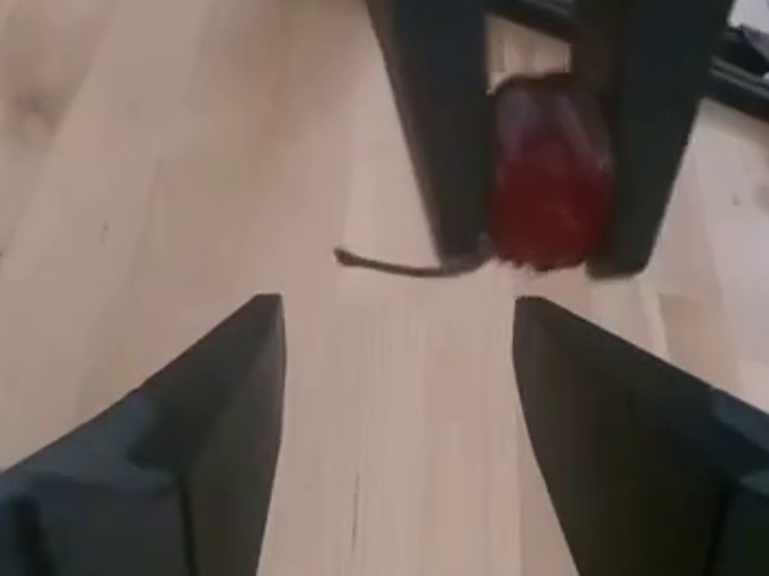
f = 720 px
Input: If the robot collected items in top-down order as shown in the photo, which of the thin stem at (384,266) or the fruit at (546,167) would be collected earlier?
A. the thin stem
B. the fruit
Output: B.
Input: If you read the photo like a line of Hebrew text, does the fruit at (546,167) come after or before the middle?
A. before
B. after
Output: A.
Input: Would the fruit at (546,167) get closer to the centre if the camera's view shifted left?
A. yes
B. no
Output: B.
